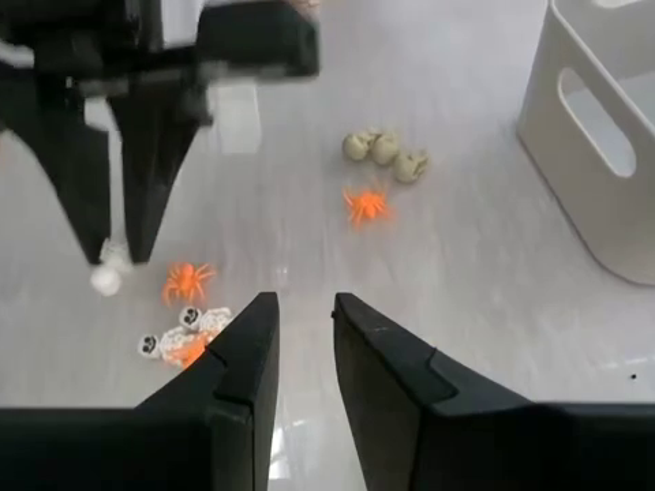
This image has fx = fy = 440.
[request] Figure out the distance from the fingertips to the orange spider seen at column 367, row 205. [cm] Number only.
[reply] 15.8
